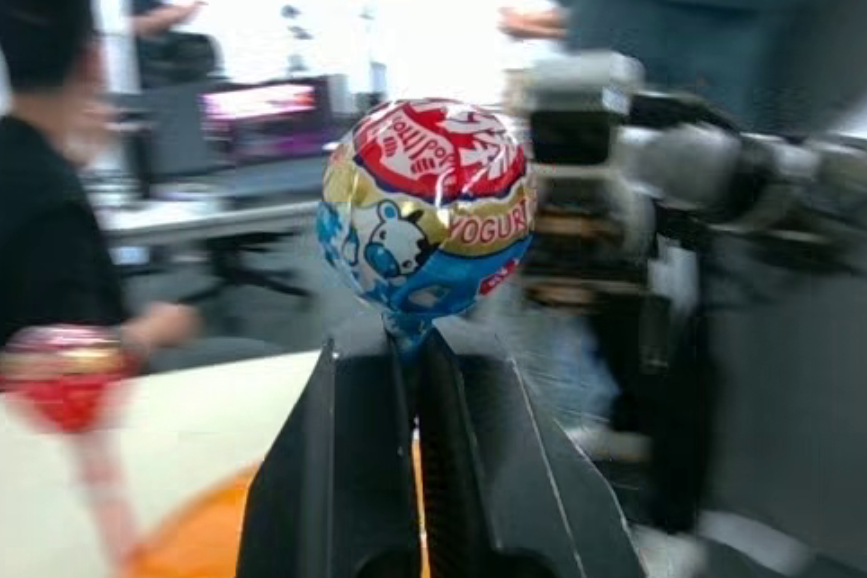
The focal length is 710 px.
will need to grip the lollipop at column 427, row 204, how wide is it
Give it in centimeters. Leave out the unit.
2.6
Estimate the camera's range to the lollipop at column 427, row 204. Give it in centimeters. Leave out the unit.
7.6
